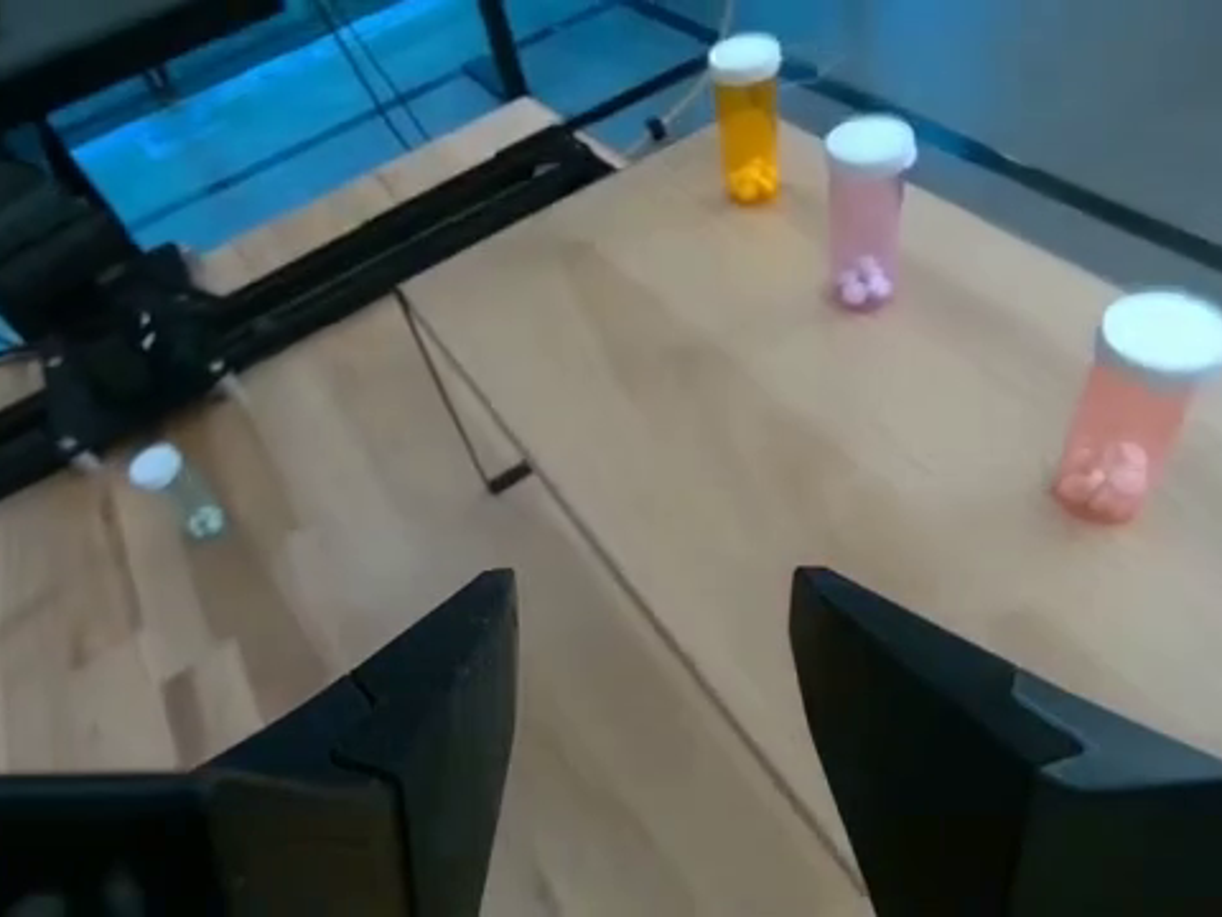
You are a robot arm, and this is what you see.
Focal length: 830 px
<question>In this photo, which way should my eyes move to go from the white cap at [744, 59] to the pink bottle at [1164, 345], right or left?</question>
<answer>Right.</answer>
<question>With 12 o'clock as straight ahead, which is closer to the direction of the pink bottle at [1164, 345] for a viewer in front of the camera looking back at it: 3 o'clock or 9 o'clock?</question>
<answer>9 o'clock.</answer>
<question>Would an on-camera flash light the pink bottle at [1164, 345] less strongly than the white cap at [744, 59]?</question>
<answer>No.</answer>
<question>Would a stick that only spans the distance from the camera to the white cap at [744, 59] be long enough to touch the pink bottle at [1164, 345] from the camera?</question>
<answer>Yes.</answer>
